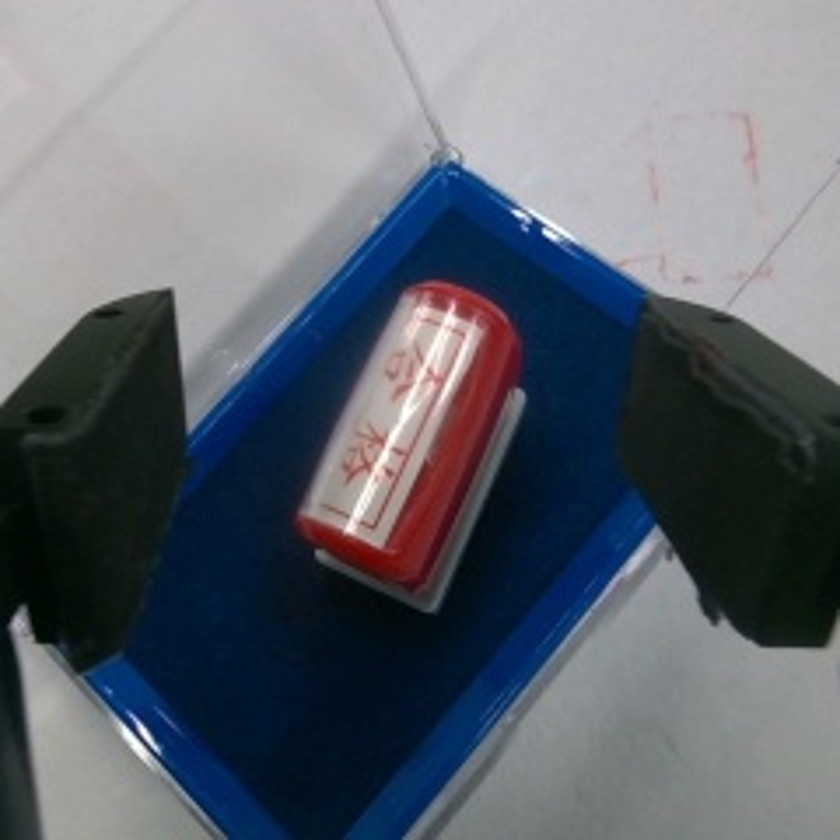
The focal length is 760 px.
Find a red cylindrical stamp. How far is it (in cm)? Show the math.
Pixel: (432, 411)
Endpoints: (360, 578), (479, 298)
Size in the image = sqrt((479 - 360)^2 + (578 - 298)^2) = 304 px
Actual size: about 5.1 cm
Depth = focal length * actual size / size in the image = 760 * 5.1 / 304 = 12.7 cm
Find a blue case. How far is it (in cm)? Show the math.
Pixel: (313, 698)
Endpoints: (179, 787), (597, 265)
Size in the image = sqrt((597 - 179)^2 + (787 - 265)^2) = 669 px
Actual size: about 13.1 cm
Depth = focal length * actual size / size in the image = 760 * 13.1 / 669 = 14.9 cm
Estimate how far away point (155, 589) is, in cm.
15.5
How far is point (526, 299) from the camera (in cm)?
15.9
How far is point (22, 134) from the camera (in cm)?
20.8
